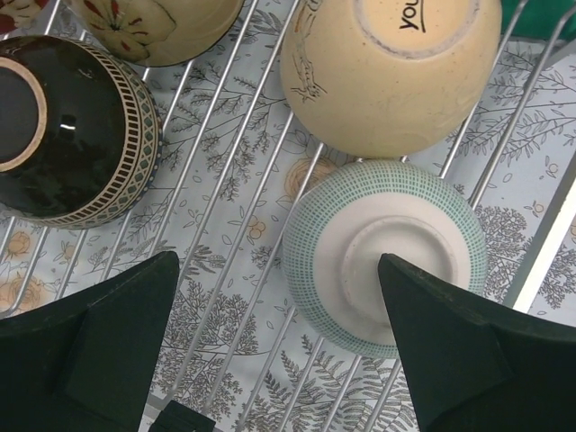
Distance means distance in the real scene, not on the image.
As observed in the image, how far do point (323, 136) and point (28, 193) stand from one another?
153 mm

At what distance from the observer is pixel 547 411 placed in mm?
60

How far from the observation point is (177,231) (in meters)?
0.26

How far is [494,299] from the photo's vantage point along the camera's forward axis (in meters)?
0.24

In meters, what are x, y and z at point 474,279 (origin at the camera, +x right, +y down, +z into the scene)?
(0.088, 0.027, 0.160)

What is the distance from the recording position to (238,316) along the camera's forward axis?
10.17 inches

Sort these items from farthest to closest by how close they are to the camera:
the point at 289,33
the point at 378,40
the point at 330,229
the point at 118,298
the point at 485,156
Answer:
1. the point at 485,156
2. the point at 289,33
3. the point at 330,229
4. the point at 378,40
5. the point at 118,298

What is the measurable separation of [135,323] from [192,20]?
0.515 ft

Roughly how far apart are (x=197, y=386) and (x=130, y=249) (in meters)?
0.11

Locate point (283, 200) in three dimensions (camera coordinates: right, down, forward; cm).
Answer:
(0.2, -1.4, 25.3)

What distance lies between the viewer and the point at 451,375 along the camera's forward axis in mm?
89

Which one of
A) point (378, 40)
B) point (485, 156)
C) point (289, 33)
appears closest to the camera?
point (378, 40)

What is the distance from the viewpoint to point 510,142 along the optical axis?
237mm

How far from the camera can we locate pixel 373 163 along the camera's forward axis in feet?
0.60

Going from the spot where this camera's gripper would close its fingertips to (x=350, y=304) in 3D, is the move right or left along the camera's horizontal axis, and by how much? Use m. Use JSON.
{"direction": "right", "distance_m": 0.031}

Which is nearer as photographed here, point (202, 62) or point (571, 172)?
point (571, 172)

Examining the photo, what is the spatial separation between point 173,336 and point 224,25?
0.701 ft

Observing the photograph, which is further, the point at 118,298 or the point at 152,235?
the point at 152,235

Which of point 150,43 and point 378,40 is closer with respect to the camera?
point 378,40

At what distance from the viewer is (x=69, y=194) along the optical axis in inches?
6.99

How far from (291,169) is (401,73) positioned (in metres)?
0.12

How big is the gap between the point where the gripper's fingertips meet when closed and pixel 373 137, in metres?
0.08

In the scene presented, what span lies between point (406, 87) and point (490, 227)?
144 mm

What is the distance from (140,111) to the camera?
193 mm

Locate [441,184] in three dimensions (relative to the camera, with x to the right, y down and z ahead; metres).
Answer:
(0.078, -0.017, 0.171)

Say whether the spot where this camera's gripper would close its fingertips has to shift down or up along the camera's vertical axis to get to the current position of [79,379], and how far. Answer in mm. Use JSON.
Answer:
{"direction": "down", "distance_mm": 18}

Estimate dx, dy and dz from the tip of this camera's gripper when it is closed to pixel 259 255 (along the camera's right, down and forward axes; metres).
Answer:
(-0.014, 0.008, 0.106)
